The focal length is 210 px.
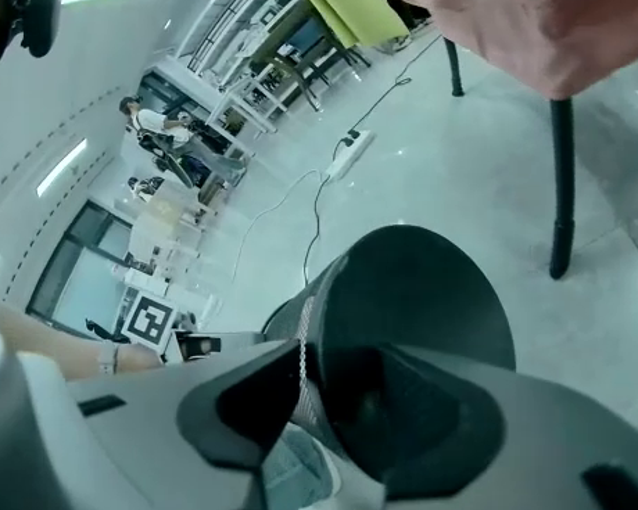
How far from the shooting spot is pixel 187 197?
2.39 metres

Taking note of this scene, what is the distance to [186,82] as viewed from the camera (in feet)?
9.19

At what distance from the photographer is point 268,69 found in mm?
2299

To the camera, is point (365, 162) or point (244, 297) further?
point (244, 297)

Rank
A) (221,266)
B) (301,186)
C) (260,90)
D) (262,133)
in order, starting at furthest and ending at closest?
(262,133)
(260,90)
(221,266)
(301,186)

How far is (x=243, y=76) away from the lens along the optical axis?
91.42 inches

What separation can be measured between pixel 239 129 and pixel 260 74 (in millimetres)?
1505

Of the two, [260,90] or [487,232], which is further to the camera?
[260,90]

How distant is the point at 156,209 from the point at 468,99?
8.839 ft

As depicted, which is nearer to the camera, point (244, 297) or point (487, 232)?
point (487, 232)

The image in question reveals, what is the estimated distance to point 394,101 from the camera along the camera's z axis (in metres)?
0.72

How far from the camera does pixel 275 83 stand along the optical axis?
2.66 m

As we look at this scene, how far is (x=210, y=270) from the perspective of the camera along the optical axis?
158.1cm

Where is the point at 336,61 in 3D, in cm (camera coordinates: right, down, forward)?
(16.6, -259.5, 218.1)

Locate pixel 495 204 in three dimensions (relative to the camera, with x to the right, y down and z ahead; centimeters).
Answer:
(33.4, -9.5, 31.0)

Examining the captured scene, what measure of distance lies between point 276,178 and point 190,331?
1249 mm

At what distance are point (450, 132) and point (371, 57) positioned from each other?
5.083 ft

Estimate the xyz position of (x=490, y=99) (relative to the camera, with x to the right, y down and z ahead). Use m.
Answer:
(0.465, -0.434, 0.380)

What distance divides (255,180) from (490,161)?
5.732ft

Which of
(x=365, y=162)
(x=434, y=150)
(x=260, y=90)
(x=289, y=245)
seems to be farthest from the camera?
(x=260, y=90)

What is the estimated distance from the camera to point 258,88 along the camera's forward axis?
246.3 cm

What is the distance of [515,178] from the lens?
29.1cm

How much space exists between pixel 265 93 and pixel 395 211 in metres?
3.16
